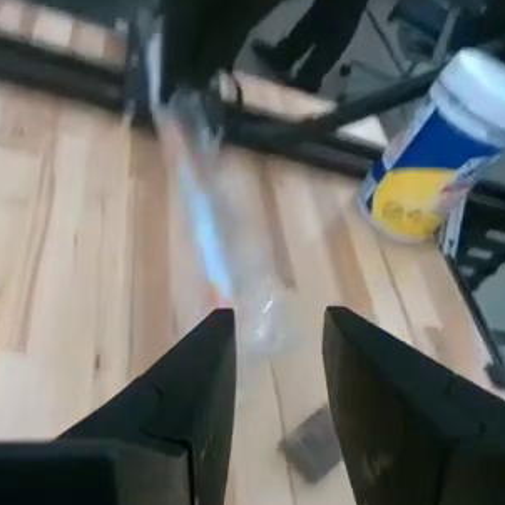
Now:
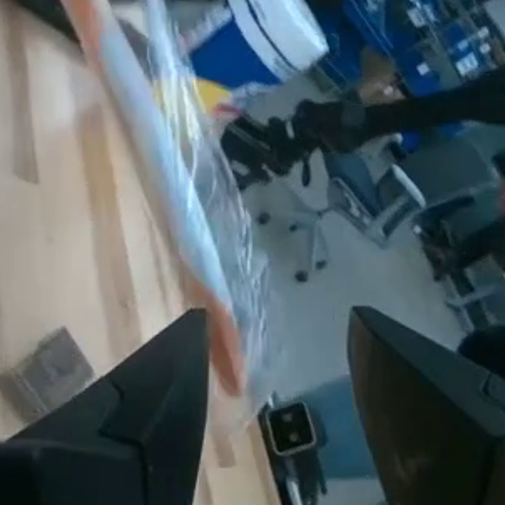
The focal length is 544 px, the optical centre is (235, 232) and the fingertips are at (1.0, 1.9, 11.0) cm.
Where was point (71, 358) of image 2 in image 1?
[335, 426]
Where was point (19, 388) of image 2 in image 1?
[298, 452]
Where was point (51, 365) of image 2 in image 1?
[319, 433]
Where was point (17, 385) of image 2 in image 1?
[296, 449]
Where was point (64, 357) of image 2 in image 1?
[327, 426]
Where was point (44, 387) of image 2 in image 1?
[318, 451]
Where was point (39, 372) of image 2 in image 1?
[312, 439]
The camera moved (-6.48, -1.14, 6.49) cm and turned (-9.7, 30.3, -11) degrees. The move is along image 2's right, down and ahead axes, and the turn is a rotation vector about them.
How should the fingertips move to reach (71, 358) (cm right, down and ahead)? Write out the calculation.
Same point in image 1: (335, 426)
Lens distortion: small
Corrected for the turn = (335, 426) rotated by (9.7, -30.3, 11) degrees = (10, 321)
Parallax in x = 10 - 71 = -61 px
Pixels from centre = 10 - 235 = -225 px
Depth = (focal length * move right - pixels from centre * move ahead) / parallax = (544 * (-6.48) - (-225) * 6.49) / (-61) = (-3525.12 - (-1460.25)) / (-61) = -2064.87 / (-61) = 33.9 cm
Right of the camera = (x - centre x) * depth / focal length = (71 - 235) * 33.9 / 544 = -10.2 cm
Down from the camera = (y - centre y) * depth / focal length = (358 - 232) * 33.9 / 544 = 7.9 cm
From the fingertips = (right, down, depth) - fingertips = (-10.2, 7.9, 33.9) - (1.0, 1.9, 11.0) = (-11.2, 6.0, 22.9) cm
Between the fingers? no
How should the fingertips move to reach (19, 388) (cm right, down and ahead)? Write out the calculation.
Same point in image 1: (298, 452)
Lens distortion: small
Corrected for the turn = (298, 452) rotated by (9.7, -30.3, 11) degrees = (-36, 345)
Parallax in x = -36 - 19 = -55 px
Pixels from centre = -36 - 235 = -271 px
Depth = (focal length * move right - pixels from centre * move ahead) / parallax = (544 * (-6.48) - (-271) * 6.49) / (-55) = (-3525.12 - (-1758.79)) / (-55) = -1766.33 / (-55) = 32.1 cm
Right of the camera = (x - centre x) * depth / focal length = (19 - 235) * 32.1 / 544 = -12.7 cm
Down from the camera = (y - centre y) * depth / focal length = (388 - 232) * 32.1 / 544 = 9.2 cm
From the fingertips = (right, down, depth) - fingertips = (-12.7, 9.2, 32.1) - (1.0, 1.9, 11.0) = (-13.7, 7.3, 21.1) cm
Between the fingers? no
